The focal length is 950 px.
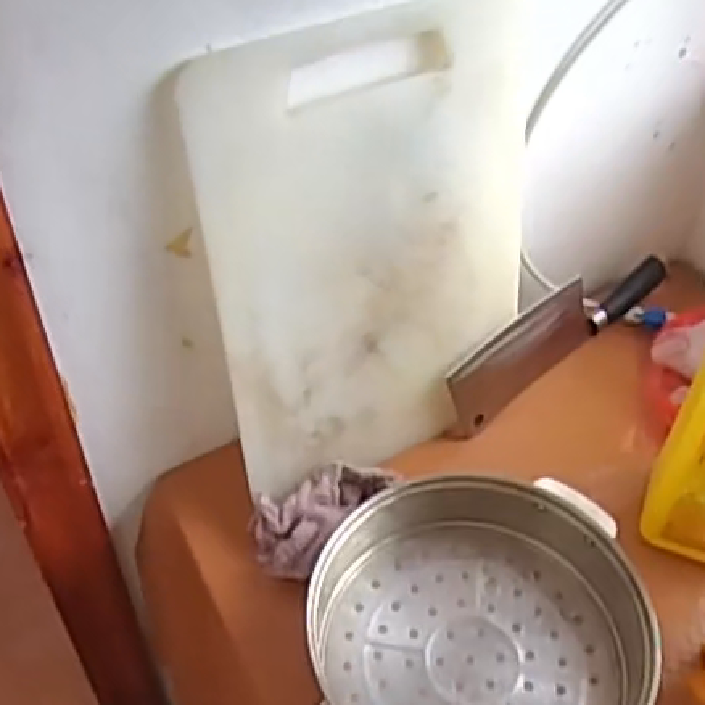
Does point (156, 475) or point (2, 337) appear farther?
point (156, 475)

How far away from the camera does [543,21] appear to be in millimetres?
671

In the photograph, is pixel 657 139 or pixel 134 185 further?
pixel 657 139

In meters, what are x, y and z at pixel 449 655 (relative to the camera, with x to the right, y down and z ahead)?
(0.071, 0.222, 0.702)

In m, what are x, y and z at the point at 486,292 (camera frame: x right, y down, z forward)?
(0.109, -0.049, 0.771)

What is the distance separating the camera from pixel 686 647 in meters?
0.708

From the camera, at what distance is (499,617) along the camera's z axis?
724 millimetres

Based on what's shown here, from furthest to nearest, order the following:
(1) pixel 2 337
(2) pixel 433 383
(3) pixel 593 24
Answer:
(2) pixel 433 383 > (3) pixel 593 24 > (1) pixel 2 337

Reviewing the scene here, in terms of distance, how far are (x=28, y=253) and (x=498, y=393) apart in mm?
422

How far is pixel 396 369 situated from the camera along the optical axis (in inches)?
29.83

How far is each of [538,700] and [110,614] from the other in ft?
1.321

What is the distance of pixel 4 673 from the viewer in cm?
143.7

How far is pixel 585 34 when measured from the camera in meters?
0.702

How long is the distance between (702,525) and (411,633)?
234 millimetres

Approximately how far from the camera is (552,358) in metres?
0.876

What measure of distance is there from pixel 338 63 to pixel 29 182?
20.4cm

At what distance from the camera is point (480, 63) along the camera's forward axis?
0.656m

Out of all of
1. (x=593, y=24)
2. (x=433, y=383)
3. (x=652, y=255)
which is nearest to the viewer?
(x=593, y=24)

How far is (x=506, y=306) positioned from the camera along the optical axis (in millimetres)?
794

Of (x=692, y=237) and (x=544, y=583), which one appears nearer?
(x=544, y=583)

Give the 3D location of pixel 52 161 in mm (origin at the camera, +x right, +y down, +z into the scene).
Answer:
(-177, -112, 562)

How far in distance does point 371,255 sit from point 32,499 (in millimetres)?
313

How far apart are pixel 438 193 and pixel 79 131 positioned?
0.259 m
